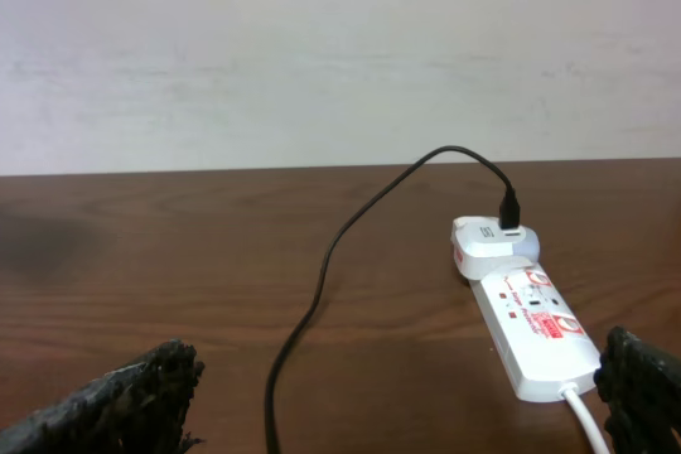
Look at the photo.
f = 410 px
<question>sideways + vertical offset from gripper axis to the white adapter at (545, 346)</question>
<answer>4.3 inches right; 4.8 inches down</answer>
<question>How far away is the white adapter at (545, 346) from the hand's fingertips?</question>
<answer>8.8 inches</answer>
